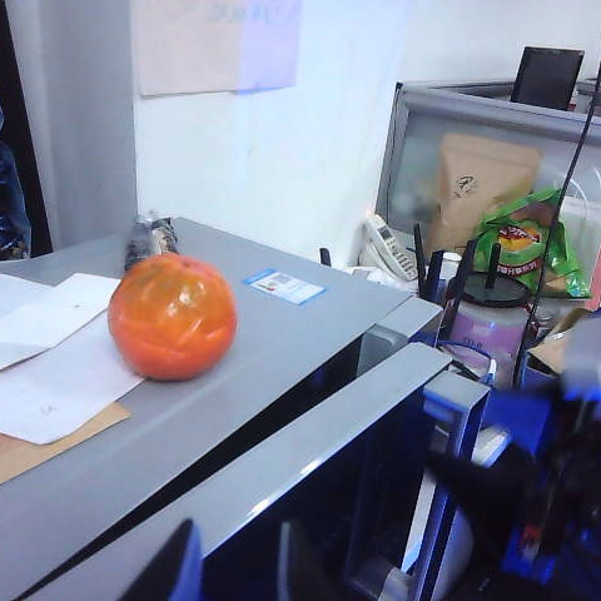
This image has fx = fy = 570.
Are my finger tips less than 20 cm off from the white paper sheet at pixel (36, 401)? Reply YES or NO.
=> NO
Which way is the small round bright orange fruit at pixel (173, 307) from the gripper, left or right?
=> With the gripper as reference, the small round bright orange fruit at pixel (173, 307) sits to the left.
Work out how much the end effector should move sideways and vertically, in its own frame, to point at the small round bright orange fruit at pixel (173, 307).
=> To center the small round bright orange fruit at pixel (173, 307) on the tool axis, the gripper moves 6.1 cm left and 7.6 cm down.
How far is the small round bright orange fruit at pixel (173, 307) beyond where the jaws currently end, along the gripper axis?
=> The remaining forward travel before the fingers are even with the small round bright orange fruit at pixel (173, 307) is 20.9 cm.
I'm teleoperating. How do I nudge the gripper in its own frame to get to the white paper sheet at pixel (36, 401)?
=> The fingertips will meet the white paper sheet at pixel (36, 401) after a gripper-frame move of 13.7 cm left, 12.4 cm down and 18.6 cm forward.
